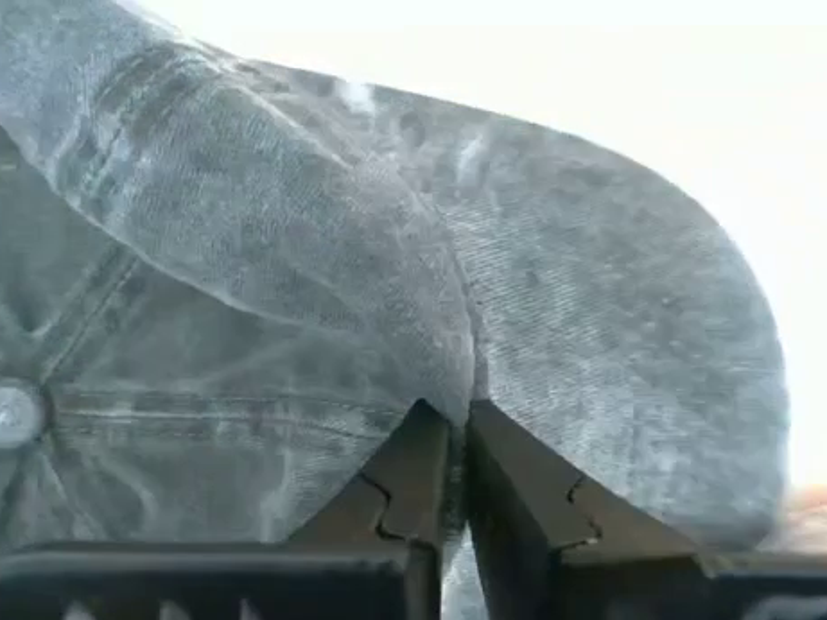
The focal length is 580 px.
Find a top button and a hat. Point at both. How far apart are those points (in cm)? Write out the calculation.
Top button: at (6, 409), depth ≈ 12.7 cm
Hat: at (169, 249), depth ≈ 12.0 cm
Gap across the image ≈ 5.2 cm
Depth gap = 12.7 − 12.0 = 0.7 cm
Distance = √(gap across the image² + depth gap²) = √(5.2² + 0.7²) = 5.2 cm
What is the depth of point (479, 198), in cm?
12.6
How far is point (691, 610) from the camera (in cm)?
3.5
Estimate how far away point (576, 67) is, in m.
0.155
